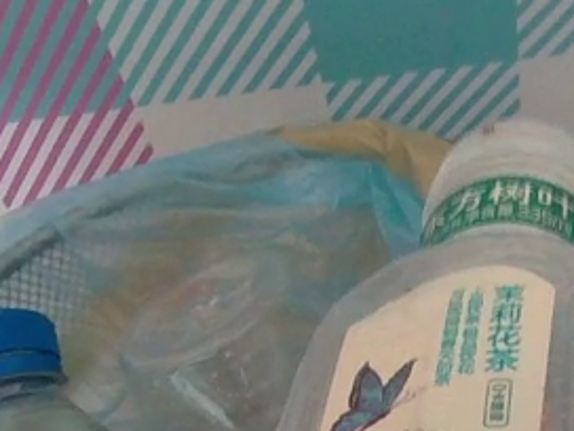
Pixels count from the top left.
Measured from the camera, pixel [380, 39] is 0.37m away.
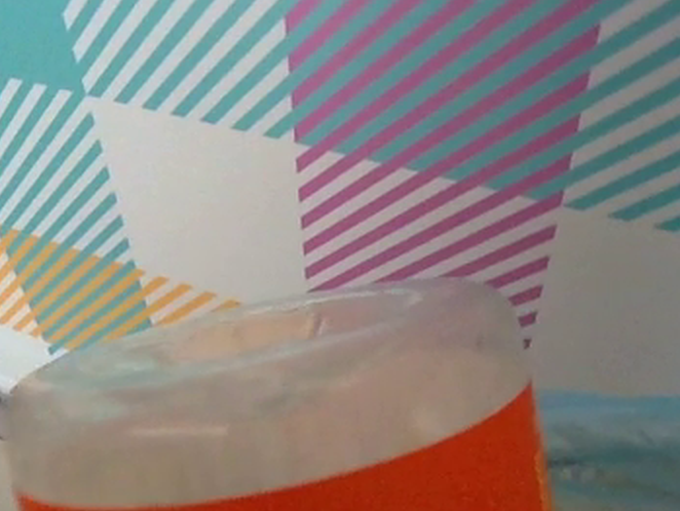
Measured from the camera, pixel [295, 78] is 0.24m away.
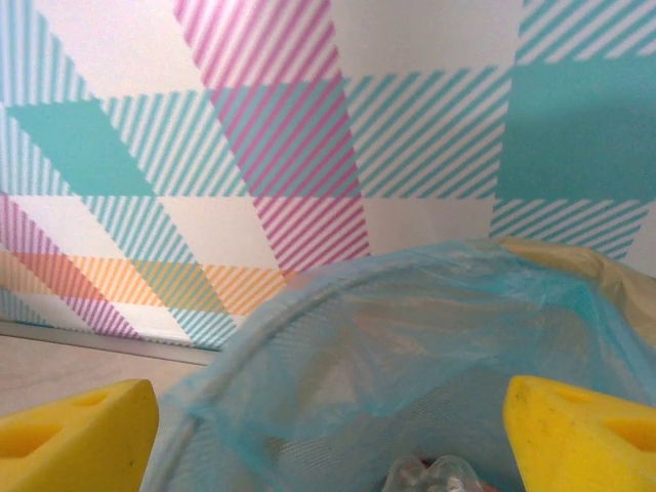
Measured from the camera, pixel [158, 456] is 0.15m away.
